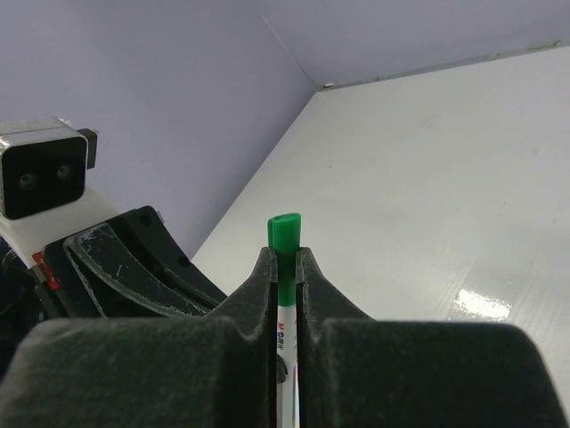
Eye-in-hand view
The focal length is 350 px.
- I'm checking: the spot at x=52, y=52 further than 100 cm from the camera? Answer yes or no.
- no
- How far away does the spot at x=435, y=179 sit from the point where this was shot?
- ~44.0 cm
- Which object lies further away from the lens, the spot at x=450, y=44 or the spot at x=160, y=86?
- the spot at x=160, y=86
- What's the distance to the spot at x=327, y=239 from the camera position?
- ~50.3 cm
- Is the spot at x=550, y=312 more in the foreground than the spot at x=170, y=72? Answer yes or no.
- yes
